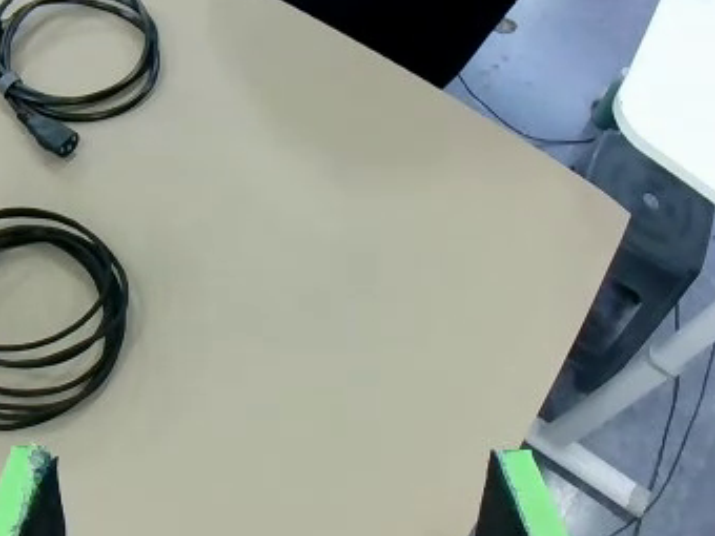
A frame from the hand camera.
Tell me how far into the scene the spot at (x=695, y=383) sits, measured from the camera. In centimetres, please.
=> That's 161.8 cm.
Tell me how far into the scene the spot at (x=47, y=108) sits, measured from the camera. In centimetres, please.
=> That's 58.1 cm.
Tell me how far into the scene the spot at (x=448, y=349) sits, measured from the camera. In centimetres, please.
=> That's 55.3 cm.
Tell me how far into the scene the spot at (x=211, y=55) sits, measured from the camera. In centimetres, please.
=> That's 64.3 cm.
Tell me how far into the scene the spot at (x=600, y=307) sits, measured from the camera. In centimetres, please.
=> That's 141.1 cm.
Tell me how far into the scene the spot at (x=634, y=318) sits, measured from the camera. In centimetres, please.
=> That's 133.0 cm.
